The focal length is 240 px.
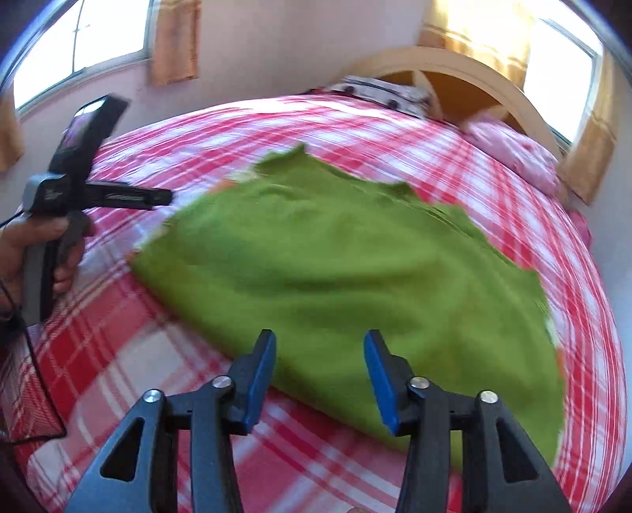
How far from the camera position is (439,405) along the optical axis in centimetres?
6.1

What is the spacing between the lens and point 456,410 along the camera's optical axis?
6.2 centimetres

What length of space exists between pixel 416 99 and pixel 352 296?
1437mm

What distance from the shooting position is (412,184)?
1.149 feet

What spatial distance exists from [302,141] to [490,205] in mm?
393

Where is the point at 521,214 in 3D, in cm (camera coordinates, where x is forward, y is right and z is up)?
(40.4, 46.9, 13.2)

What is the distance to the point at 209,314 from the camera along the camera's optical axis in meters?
0.143

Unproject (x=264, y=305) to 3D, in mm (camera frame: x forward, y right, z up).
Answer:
(151, -35, -21)

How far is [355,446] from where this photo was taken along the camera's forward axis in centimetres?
10.7

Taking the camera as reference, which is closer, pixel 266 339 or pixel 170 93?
pixel 266 339

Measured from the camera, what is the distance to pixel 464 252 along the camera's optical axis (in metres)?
0.229

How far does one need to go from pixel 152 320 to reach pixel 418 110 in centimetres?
149.1

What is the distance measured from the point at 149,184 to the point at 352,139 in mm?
406

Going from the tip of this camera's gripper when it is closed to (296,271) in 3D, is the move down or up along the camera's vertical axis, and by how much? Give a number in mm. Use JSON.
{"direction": "up", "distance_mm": 36}

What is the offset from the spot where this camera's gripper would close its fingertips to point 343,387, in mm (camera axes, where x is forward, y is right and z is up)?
(-11, 12, -25)

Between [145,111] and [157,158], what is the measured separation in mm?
1227

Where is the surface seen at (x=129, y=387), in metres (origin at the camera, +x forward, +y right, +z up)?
(0.104, -0.119, -0.073)

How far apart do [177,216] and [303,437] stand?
21.1cm

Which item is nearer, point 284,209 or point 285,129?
point 284,209

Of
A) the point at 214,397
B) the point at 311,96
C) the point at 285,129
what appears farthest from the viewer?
the point at 311,96

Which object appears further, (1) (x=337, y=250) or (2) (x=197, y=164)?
(2) (x=197, y=164)

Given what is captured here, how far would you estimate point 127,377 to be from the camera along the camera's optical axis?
0.352 feet

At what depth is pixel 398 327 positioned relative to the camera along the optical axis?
149 millimetres

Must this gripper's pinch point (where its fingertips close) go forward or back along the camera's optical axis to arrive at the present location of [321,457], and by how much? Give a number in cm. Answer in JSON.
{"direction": "back", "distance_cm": 2.8}

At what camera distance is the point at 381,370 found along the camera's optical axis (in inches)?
3.41

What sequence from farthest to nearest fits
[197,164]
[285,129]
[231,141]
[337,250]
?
[285,129], [231,141], [197,164], [337,250]

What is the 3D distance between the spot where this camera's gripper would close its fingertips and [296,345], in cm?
1.6
